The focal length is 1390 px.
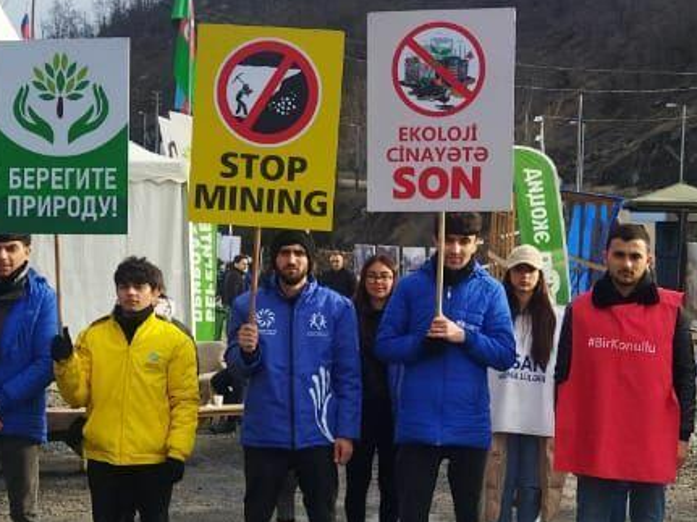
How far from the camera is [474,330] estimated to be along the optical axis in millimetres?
6673

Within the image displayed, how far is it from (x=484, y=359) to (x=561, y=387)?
1.37 feet

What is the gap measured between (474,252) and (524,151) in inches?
169

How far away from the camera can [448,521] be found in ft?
33.0

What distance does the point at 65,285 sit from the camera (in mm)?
16066

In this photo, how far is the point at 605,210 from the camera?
14256 mm

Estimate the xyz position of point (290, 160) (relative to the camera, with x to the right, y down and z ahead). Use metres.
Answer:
(-0.29, -0.50, 7.02)

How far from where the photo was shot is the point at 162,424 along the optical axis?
6577 mm

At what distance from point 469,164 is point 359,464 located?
82.7 inches

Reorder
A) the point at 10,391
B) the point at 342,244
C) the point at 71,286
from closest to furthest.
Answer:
the point at 10,391, the point at 71,286, the point at 342,244

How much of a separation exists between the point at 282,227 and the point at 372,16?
3.74 ft

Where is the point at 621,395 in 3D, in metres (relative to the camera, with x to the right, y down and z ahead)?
(1.27, 0.63, 6.51)

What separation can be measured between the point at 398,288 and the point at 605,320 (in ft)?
3.29

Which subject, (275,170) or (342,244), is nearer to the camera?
(275,170)

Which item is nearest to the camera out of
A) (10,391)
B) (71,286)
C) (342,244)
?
(10,391)

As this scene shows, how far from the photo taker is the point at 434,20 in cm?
702

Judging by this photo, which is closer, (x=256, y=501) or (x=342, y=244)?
(x=256, y=501)

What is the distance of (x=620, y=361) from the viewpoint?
257 inches

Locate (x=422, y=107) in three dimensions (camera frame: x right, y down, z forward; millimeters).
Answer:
(373, -771, 7075)

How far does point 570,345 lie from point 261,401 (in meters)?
1.50

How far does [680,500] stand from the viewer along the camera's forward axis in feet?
36.2

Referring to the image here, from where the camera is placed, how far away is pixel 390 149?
23.3ft
